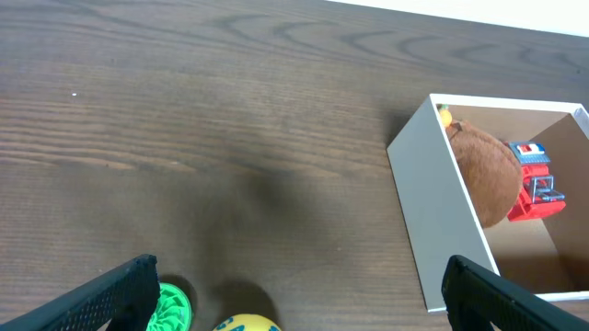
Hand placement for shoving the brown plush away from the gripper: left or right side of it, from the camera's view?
left
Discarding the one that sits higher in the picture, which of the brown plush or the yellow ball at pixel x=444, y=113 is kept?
the brown plush
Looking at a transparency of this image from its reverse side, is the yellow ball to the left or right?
left
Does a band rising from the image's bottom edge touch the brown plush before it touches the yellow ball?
yes
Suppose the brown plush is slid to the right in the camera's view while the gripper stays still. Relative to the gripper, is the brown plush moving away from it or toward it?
away from it
